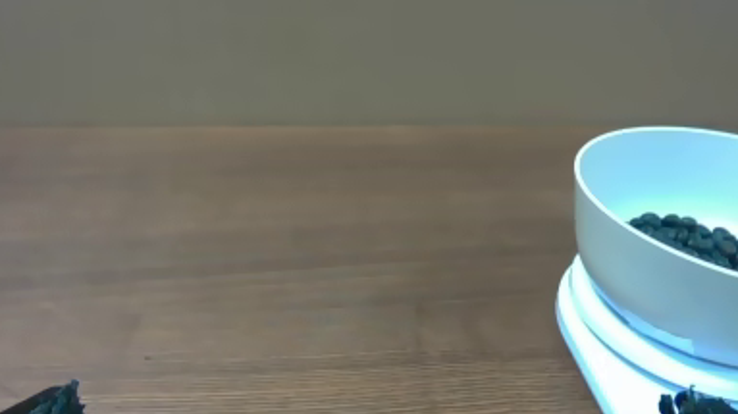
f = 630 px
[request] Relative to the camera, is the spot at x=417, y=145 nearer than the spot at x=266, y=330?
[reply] no
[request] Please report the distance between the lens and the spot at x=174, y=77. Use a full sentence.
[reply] Along the camera's viewing axis, the spot at x=174, y=77 is 0.591 m out.
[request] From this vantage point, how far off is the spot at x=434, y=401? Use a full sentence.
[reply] From where the picture was taken, the spot at x=434, y=401 is about 0.319 m away.
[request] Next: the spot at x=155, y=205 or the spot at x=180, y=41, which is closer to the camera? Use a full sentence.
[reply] Between the spot at x=180, y=41 and the spot at x=155, y=205, the nearer to the camera turns out to be the spot at x=155, y=205.
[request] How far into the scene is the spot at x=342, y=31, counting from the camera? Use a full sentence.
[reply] Looking through the camera, the spot at x=342, y=31 is about 0.581 m away.
